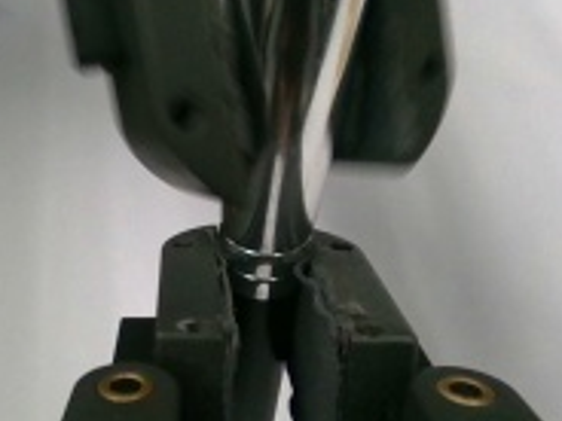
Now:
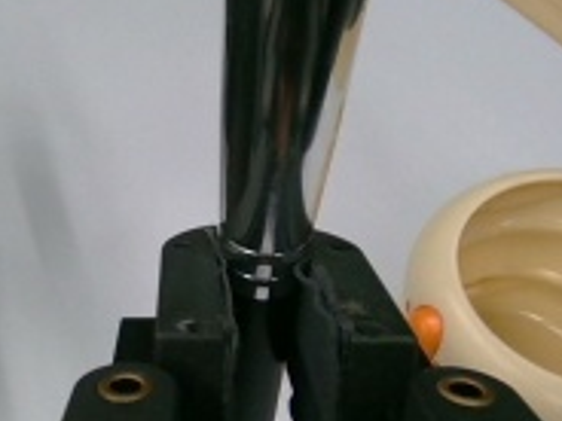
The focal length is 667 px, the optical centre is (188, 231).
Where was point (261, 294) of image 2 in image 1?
moved
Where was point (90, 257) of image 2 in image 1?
[455, 157]
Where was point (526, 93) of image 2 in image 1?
out of view
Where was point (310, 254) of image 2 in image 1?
on the gripper
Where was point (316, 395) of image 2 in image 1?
on the gripper
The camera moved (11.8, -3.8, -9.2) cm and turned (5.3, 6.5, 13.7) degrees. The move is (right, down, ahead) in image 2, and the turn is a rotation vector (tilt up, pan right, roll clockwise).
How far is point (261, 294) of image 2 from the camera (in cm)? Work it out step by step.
Match in image 1: it moved, so can't triangulate
Estimated depth: about 9.3 cm
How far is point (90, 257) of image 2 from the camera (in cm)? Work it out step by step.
Match in image 1: (455, 157)
Lens distortion: small
Corrected for the turn = (455, 157) rotated by (-5.3, -6.5, -13.7) degrees = (353, 171)
Disparity in x = 353 - 90 = 263 px
Pixels from centre = 353 - 188 = 165 px
Depth = (focal length * move right - pixels from centre * move ahead) / disparity = (667 * 11.8 - 165 * (-9.2)) / 263 = (7870.6 - (-1518)) / 263 = 9388.6 / 263 = 35.7 cm
